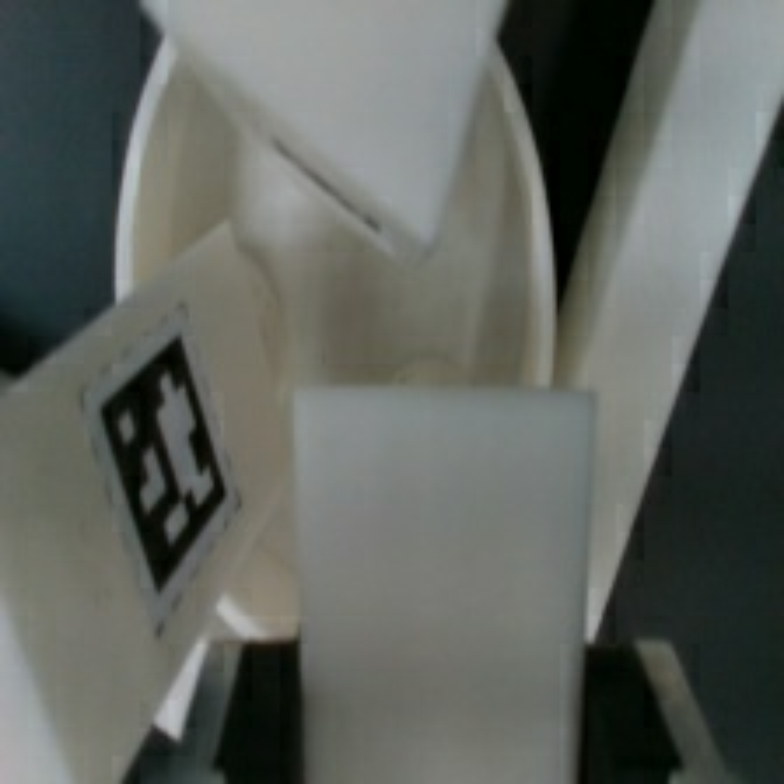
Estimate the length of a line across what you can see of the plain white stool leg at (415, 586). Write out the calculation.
Actual span ≈ 3.8 cm
Edges: (302, 586), (582, 586)
Apparent span = 582 - 302 = 280 px
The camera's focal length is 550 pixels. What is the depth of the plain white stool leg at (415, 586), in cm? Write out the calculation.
Depth = focal length × actual span / apparent span = 550 × 3.8 / 280 = 7.5 cm
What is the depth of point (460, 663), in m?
0.075
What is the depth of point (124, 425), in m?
0.093
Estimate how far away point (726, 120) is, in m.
0.109
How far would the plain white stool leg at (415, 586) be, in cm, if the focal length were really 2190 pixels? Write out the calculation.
Depth = focal length × actual span / apparent span = 2190 × 3.8 / 280 = 29.7 cm
